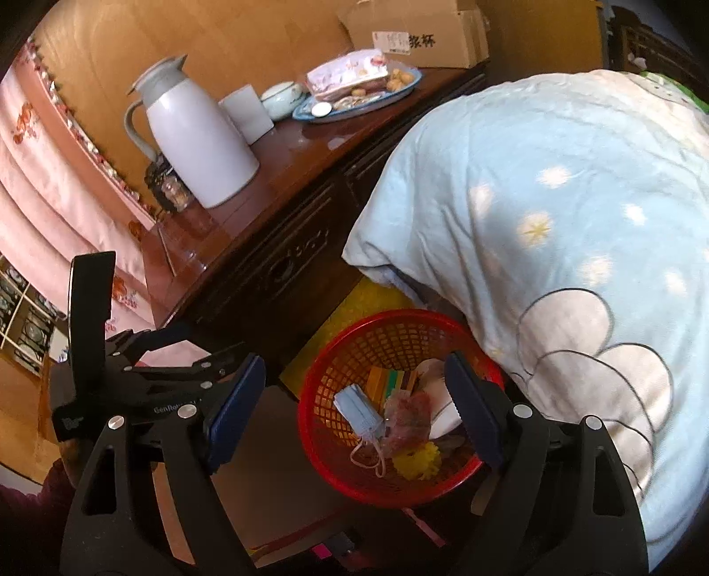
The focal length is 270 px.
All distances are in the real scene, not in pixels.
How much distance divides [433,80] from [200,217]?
0.592m

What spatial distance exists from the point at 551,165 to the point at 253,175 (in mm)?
477

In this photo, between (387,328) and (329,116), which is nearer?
(387,328)

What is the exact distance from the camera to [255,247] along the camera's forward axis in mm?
387

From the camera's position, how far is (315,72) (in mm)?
452

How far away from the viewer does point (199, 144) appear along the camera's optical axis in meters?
0.357

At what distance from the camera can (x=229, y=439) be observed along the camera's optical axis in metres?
0.070

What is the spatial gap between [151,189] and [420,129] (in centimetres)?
60.5

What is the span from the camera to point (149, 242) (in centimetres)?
51.5

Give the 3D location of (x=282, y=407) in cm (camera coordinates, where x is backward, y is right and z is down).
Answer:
(-74.5, -22.1, 37.7)

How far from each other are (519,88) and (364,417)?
1.253 ft

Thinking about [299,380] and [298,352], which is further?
[298,352]

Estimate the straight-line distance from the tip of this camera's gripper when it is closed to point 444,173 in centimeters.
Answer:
11.8

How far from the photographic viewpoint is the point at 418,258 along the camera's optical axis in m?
0.214

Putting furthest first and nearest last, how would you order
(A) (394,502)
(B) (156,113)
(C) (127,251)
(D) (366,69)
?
(C) (127,251)
(D) (366,69)
(B) (156,113)
(A) (394,502)

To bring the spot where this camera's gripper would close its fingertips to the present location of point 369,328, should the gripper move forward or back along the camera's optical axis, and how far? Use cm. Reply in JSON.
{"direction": "forward", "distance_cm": 17.8}

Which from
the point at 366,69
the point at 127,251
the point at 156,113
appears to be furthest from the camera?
the point at 127,251

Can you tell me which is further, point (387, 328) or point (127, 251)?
point (127, 251)

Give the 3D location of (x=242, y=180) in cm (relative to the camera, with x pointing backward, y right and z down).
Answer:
(-44.0, -20.4, -18.6)

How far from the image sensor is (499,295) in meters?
0.141

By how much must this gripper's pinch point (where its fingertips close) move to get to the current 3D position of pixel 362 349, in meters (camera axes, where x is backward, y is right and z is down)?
(-0.197, 0.008, 0.044)

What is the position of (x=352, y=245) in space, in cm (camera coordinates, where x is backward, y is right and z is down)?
(-25.7, -0.2, -3.6)

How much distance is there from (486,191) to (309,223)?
1.133 ft

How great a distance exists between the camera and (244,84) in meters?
0.536

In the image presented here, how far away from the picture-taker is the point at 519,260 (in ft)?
0.380

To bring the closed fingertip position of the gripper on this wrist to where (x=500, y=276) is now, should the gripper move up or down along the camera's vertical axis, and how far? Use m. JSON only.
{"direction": "up", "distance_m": 0.040}

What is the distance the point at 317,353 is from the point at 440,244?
1.271ft
